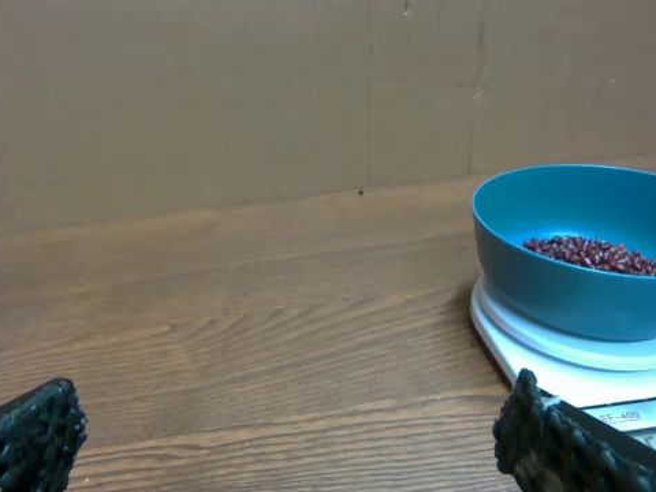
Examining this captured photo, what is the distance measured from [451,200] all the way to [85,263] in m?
0.45

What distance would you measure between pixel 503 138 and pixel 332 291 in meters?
0.38

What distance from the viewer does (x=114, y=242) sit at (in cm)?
53.3

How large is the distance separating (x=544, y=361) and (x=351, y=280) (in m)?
0.19

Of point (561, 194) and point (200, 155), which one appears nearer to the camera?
point (561, 194)

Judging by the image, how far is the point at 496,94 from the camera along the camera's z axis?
0.61m

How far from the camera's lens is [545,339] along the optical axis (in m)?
0.30

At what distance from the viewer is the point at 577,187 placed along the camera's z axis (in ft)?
1.25

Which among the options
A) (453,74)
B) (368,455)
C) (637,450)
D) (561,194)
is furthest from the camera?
(453,74)

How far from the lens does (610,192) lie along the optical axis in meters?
0.37

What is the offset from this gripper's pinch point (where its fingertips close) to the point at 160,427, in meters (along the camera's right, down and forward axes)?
(-0.107, 0.089, 0.199)

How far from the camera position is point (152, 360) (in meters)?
0.35

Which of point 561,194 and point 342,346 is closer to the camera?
point 342,346

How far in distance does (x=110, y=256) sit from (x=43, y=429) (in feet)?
1.54

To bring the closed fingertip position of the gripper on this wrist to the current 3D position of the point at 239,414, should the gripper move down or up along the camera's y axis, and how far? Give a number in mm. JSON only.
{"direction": "down", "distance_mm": 82}

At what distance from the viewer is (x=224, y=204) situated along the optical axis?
1.998 ft

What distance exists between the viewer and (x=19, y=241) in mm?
548

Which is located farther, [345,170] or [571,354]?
[345,170]

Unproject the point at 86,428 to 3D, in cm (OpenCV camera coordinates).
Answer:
(-16.6, 12.6, 29.3)

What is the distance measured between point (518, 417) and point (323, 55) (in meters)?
0.53

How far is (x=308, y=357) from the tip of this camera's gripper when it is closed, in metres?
0.26

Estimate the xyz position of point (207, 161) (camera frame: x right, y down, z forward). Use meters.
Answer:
(-0.161, -0.111, 0.578)

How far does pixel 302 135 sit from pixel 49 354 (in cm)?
38.4

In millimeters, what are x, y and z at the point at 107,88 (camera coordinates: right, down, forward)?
(-265, -189, 514)

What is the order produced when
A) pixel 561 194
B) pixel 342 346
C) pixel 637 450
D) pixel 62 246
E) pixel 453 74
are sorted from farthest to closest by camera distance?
pixel 453 74 → pixel 62 246 → pixel 561 194 → pixel 342 346 → pixel 637 450

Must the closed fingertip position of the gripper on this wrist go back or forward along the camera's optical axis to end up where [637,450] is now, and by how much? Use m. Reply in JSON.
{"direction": "back", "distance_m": 0.027}

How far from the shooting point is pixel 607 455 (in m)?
0.07
